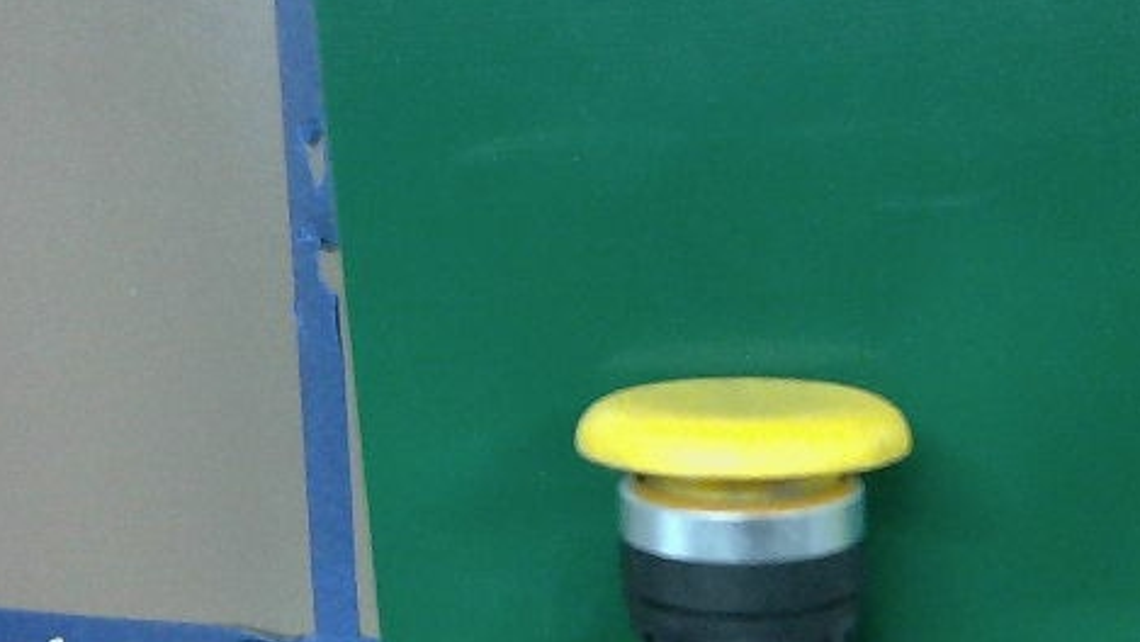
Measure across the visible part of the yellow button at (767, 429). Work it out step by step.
Actual span: about 4.1 cm
Edges: (577, 429), (907, 429)
Span in pixels = 907 - 577 = 330 px
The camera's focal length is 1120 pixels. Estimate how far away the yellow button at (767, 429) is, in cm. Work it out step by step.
Distance = focal length * actual span / span in pixels = 1120 * 4.1 / 330 = 13.9 cm
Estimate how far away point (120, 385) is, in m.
0.24
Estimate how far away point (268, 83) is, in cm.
22.3
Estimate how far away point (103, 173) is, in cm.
23.3
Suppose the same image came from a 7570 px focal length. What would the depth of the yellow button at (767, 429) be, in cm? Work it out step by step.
Distance = focal length * actual span / span in pixels = 7570 * 4.1 / 330 = 94.1 cm
